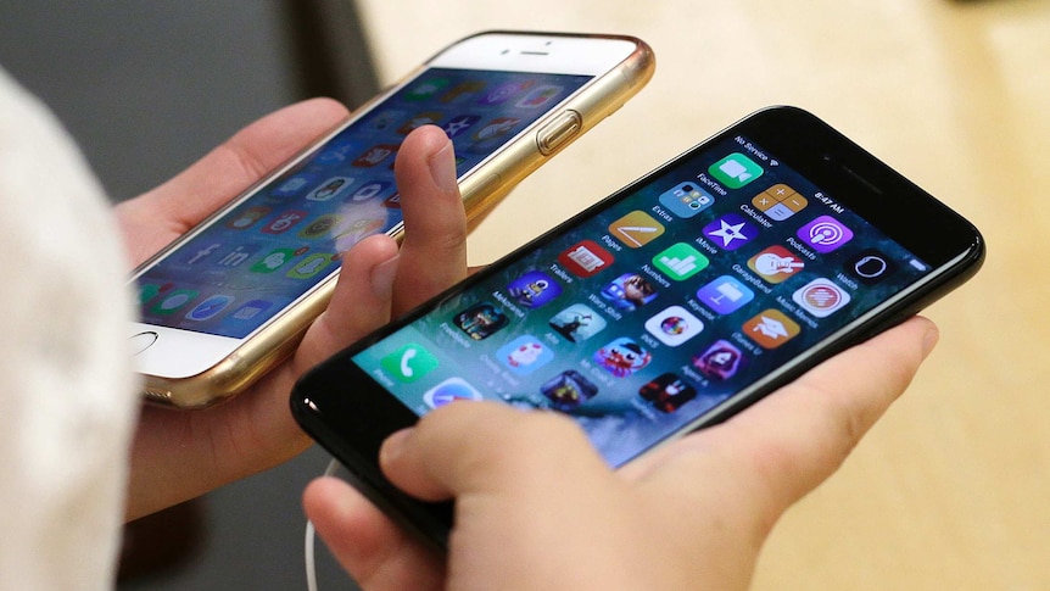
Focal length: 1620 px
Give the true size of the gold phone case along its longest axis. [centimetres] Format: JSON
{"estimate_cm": 14.0}
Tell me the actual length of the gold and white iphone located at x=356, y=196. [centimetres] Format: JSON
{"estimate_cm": 14.1}
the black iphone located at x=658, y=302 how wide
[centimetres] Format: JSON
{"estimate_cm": 5.5}
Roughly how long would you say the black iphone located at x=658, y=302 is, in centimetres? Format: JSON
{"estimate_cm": 13.1}
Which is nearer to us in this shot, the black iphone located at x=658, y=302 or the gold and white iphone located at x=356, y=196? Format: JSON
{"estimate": "black iphone"}
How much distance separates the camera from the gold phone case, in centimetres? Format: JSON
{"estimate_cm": 37.3}
